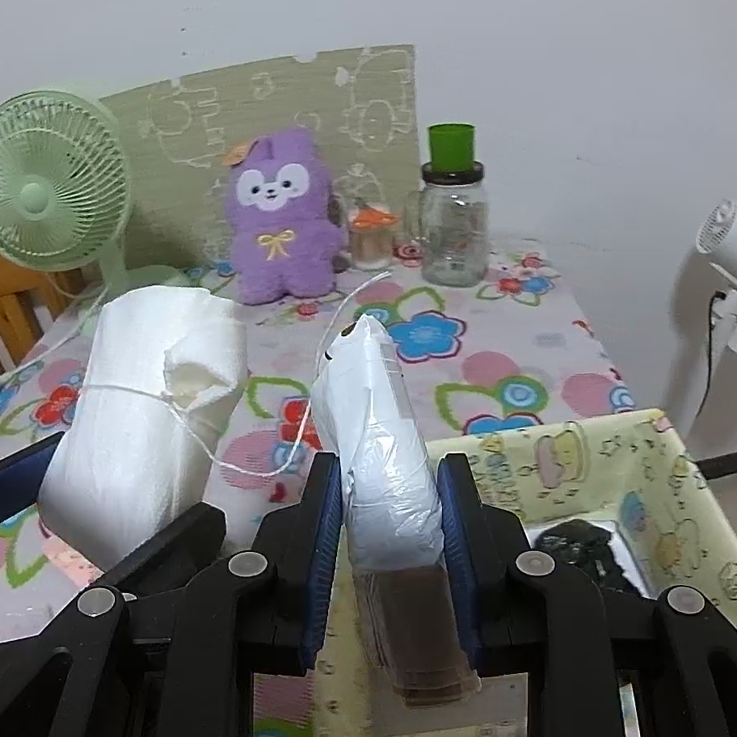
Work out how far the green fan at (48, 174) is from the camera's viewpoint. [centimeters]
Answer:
Approximately 40.1 cm.
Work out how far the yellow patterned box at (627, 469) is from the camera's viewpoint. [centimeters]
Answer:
Approximately 27.1 cm.
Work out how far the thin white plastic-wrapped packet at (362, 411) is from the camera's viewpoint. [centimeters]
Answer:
Approximately 11.4 cm.
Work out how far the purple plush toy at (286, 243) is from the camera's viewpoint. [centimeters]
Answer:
Approximately 55.9 cm.
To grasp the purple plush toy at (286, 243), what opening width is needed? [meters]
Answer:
Approximately 0.118 m.
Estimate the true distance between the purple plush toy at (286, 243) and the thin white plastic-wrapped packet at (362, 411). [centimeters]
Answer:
Approximately 47.7 cm.
